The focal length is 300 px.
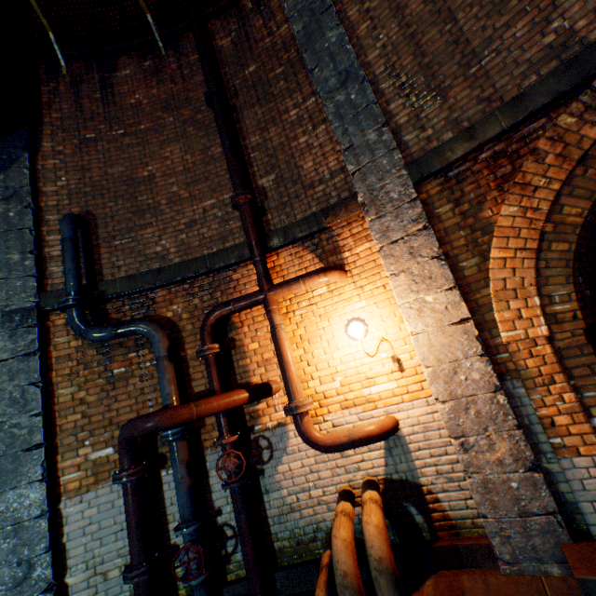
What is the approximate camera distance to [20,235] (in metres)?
4.42

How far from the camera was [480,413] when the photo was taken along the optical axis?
3.11m

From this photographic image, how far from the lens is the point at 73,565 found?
356 cm

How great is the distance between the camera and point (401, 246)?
12.0 feet

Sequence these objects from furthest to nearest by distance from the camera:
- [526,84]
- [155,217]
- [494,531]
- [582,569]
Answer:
[155,217], [526,84], [494,531], [582,569]

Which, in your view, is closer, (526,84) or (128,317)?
(526,84)

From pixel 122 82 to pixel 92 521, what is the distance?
7247mm

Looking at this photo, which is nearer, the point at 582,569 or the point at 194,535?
the point at 582,569

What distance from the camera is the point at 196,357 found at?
13.4 ft

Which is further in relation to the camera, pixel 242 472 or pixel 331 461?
pixel 331 461

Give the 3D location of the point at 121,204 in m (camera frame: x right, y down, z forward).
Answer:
(-2.96, -1.57, 5.00)

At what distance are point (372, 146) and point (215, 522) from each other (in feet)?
17.4

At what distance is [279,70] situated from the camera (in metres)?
5.05

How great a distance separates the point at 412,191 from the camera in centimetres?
367

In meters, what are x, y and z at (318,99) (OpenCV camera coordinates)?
(0.31, -3.11, 4.67)

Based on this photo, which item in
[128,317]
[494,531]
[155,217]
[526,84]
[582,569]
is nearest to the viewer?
[582,569]

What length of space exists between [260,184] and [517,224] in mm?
3520

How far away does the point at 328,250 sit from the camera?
4.26m

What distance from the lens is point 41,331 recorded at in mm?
4172

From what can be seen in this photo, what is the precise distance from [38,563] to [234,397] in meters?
2.81

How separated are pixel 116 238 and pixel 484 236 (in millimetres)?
5272

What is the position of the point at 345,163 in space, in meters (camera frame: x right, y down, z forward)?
(0.68, -1.96, 4.34)

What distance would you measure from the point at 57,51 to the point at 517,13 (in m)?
7.34
